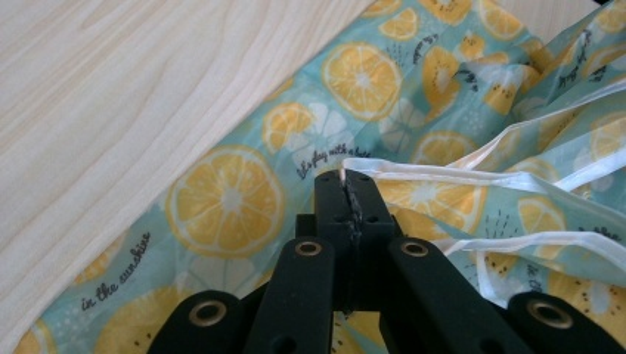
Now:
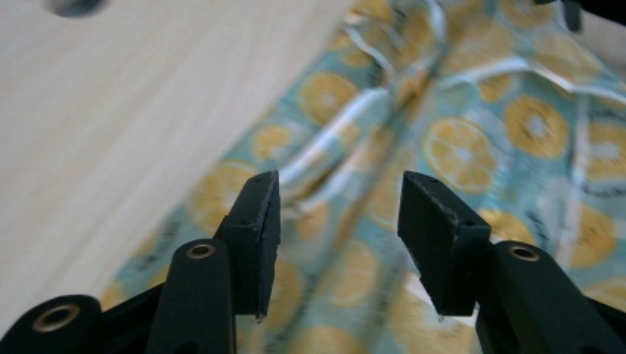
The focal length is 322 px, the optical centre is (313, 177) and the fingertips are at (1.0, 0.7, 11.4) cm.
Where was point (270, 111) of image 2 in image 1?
[288, 83]
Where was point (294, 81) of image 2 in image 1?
[319, 51]
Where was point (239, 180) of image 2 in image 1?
[242, 176]
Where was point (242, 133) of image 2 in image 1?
[248, 111]
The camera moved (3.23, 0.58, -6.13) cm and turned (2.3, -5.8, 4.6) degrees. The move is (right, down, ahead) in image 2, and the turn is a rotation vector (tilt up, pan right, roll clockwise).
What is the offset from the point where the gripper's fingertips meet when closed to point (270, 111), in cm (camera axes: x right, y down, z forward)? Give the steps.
In image 1: (288, 83)
Lens distortion: small
Corrected for the turn = (288, 83) rotated by (-2.3, 5.8, -4.6) degrees = (314, 98)
Parallax in x = 314 - 270 = 44 px
Pixels from centre = 314 - 313 = 1 px
Depth = (focal length * move right - pixels from centre * move ahead) / parallax = (322 * 3.23 - 1 * (-6.13)) / 44 = (1040.06 - (-6.13)) / 44 = 1046.19 / 44 = 23.8 cm
Right of the camera = (x - centre x) * depth / focal length = (270 - 313) * 23.8 / 322 = -3.2 cm
Down from the camera = (y - centre y) * depth / focal length = (111 - 177) * 23.8 / 322 = -4.9 cm
From the fingertips = (right, down, depth) - fingertips = (-3.2, -4.9, 23.8) - (1.0, 0.7, 11.4) = (-4.2, -5.6, 12.4) cm
Between the fingers? no
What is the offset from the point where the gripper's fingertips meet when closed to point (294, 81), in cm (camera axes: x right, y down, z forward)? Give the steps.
In image 1: (319, 51)
Lens distortion: small
Corrected for the turn = (319, 51) rotated by (-2.3, 5.8, -4.6) degrees = (342, 64)
Parallax in x = 342 - 294 = 48 px
Pixels from centre = 342 - 313 = 29 px
Depth = (focal length * move right - pixels from centre * move ahead) / parallax = (322 * 3.23 - 29 * (-6.13)) / 48 = (1040.06 - (-177.77)) / 48 = 1217.83 / 48 = 25.4 cm
Right of the camera = (x - centre x) * depth / focal length = (294 - 313) * 25.4 / 322 = -1.5 cm
Down from the camera = (y - centre y) * depth / focal length = (81 - 177) * 25.4 / 322 = -7.6 cm
From the fingertips = (right, down, depth) - fingertips = (-1.5, -7.6, 25.4) - (1.0, 0.7, 11.4) = (-2.5, -8.3, 14.0) cm
Between the fingers? no
